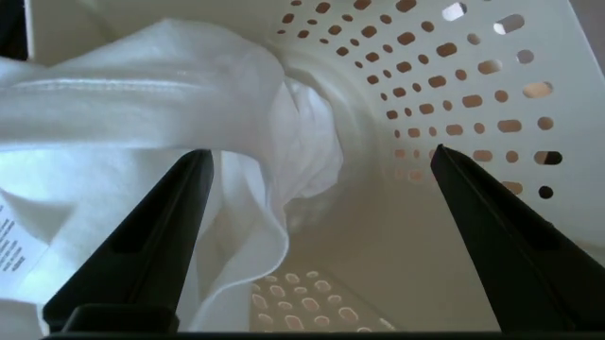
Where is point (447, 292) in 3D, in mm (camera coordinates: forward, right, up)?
(322, 155, -130)

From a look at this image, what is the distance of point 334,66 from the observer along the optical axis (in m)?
0.484

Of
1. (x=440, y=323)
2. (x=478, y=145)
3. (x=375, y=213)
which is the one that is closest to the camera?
(x=440, y=323)

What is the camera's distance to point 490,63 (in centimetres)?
32.4

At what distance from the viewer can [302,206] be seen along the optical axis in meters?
0.501

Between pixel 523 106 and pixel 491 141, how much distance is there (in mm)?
53

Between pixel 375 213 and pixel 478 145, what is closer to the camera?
pixel 478 145

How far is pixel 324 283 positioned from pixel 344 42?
328 mm

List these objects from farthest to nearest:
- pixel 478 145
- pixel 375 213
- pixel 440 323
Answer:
1. pixel 375 213
2. pixel 478 145
3. pixel 440 323

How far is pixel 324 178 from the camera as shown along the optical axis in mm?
499

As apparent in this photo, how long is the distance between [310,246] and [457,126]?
0.263 metres

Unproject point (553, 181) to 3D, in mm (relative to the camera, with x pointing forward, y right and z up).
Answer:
(309, 257, -13)

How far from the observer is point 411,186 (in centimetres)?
45.6

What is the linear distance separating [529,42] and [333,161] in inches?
11.41

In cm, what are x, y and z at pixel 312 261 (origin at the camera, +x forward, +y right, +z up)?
(43.3, 1.7, -13.0)

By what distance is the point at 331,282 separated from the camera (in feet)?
1.276

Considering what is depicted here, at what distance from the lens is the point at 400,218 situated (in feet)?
1.423

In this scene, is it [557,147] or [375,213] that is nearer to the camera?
[557,147]

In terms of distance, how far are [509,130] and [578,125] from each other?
0.061 m

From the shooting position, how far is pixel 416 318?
1.016ft

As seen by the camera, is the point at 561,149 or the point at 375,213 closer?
the point at 561,149

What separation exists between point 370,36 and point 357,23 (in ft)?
0.083

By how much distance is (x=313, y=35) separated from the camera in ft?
1.401
